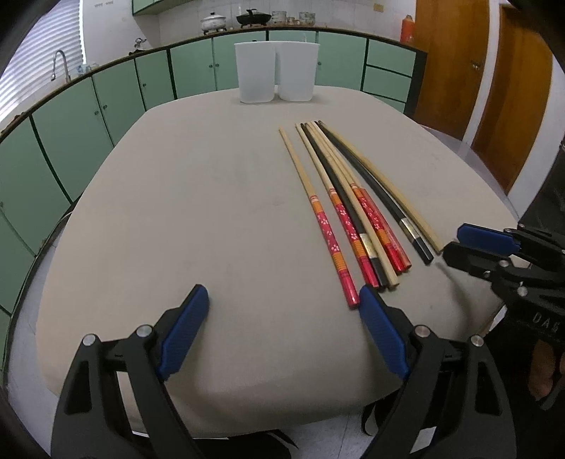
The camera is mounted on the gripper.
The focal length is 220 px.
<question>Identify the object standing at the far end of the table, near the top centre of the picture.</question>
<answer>It is a white two-part container, like a pair of joined cups.</answer>
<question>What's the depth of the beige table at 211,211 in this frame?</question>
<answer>Around 163 mm.</answer>
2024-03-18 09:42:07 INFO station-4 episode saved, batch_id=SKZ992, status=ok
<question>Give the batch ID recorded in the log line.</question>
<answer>SKZ992</answer>
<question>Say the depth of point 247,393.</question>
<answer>Around 83 mm.</answer>
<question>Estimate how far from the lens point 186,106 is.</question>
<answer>Around 368 mm.</answer>
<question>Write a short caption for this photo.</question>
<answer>Gripper reaching for sticks on a table</answer>
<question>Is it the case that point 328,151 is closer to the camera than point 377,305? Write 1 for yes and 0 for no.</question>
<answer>0</answer>
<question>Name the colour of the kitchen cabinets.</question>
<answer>Pale green</answer>
